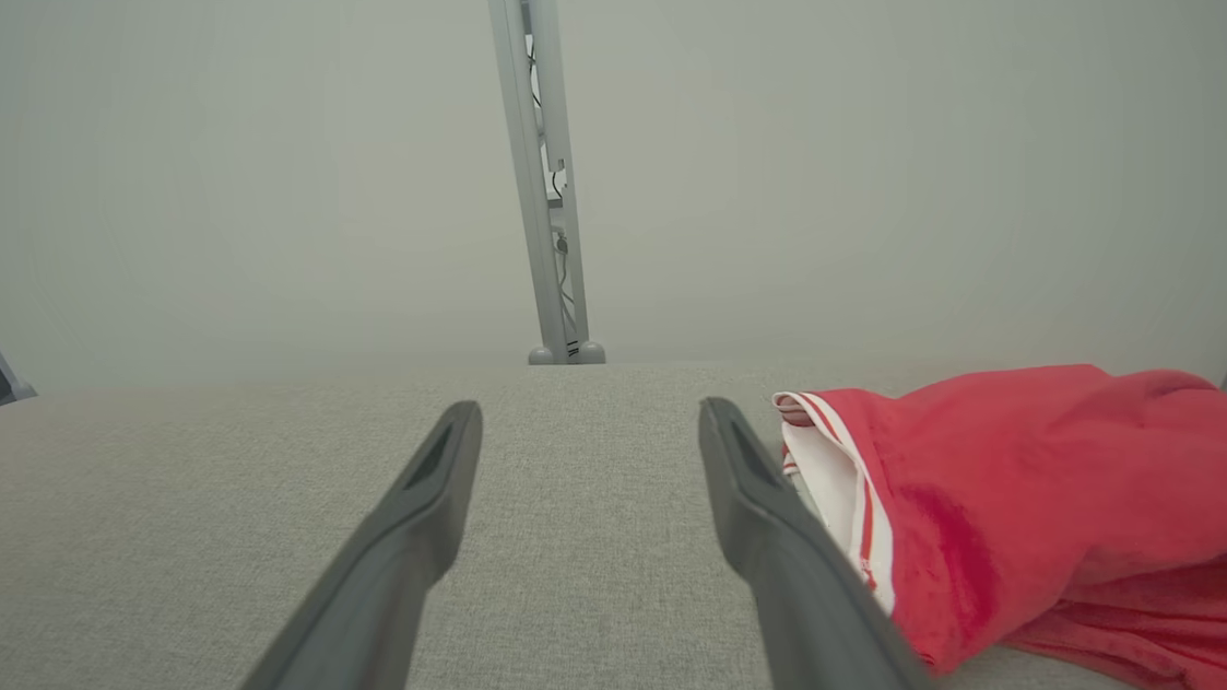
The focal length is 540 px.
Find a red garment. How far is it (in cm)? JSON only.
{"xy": [1066, 488], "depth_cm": 19.4}
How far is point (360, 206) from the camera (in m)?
0.698
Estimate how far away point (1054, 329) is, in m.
0.682
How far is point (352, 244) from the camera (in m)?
0.722
